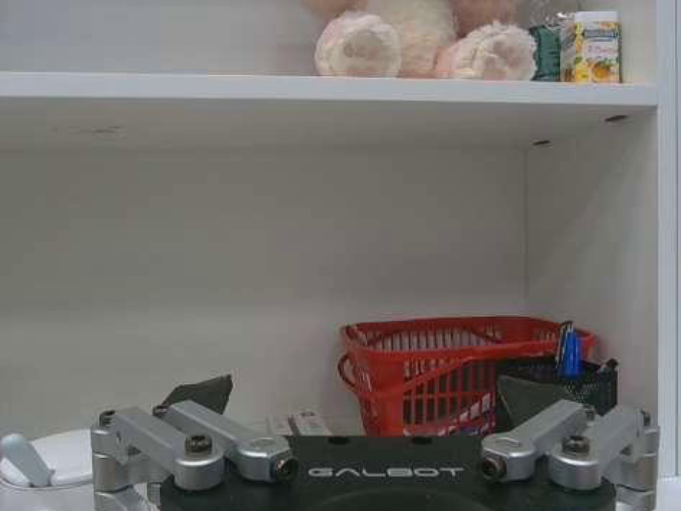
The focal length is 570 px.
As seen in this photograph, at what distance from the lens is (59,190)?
2.073ft

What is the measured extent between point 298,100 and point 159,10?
31.7cm

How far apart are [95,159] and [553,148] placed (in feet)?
1.73

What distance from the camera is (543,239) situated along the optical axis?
26.93 inches

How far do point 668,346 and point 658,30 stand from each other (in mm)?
276

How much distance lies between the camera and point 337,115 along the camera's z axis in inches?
19.47

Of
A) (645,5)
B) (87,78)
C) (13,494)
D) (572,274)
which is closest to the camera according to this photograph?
(13,494)

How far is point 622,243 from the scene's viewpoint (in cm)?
53.8

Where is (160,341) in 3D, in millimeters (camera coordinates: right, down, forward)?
(-209, 101, 653)

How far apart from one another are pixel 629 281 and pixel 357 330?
0.30 metres

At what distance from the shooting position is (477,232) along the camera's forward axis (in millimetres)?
712

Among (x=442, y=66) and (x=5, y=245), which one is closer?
(x=442, y=66)

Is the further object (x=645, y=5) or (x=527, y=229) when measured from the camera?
(x=527, y=229)

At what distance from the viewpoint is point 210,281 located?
661 mm

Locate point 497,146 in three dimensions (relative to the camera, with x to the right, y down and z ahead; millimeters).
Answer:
(191, -134, 689)

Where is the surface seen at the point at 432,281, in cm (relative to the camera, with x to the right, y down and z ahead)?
(11.5, 3.3, 70.4)

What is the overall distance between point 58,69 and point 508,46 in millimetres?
485

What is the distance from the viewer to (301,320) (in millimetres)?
678

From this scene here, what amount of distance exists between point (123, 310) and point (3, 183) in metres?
0.19

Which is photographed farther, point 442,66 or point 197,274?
point 197,274

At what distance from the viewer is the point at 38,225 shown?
0.63 metres

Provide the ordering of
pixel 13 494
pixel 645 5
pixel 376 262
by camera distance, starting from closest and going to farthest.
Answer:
pixel 13 494, pixel 645 5, pixel 376 262

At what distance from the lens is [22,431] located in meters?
0.63
